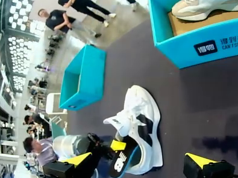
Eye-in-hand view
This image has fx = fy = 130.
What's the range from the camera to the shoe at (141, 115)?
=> Approx. 36.0 cm.
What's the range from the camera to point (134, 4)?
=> Approx. 226.3 cm.
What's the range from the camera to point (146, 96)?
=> Approx. 38.8 cm.
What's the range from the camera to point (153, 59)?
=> Approx. 45.8 cm.
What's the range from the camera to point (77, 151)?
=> Approx. 39.3 cm.
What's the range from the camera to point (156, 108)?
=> Approx. 38.2 cm.
